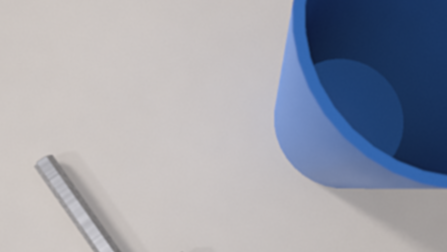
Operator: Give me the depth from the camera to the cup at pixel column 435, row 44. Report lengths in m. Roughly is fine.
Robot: 0.22 meters.
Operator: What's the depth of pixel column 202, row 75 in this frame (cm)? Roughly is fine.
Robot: 26 centimeters.
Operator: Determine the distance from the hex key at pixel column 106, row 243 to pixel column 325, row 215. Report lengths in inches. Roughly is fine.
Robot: 3 inches.
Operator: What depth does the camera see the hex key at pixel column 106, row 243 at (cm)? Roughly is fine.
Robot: 24 centimeters.
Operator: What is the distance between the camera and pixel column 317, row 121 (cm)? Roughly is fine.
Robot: 16 centimeters.
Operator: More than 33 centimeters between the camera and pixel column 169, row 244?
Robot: Nope.
